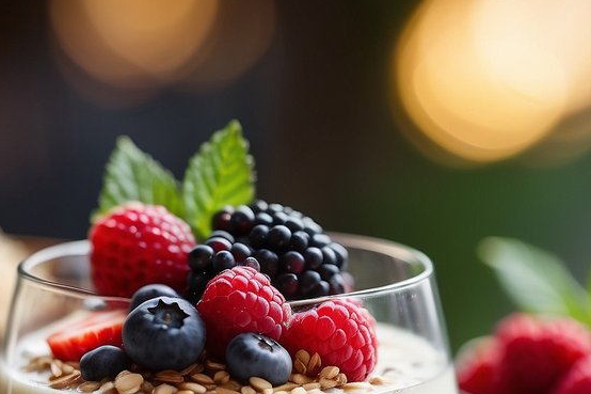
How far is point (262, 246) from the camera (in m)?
0.486
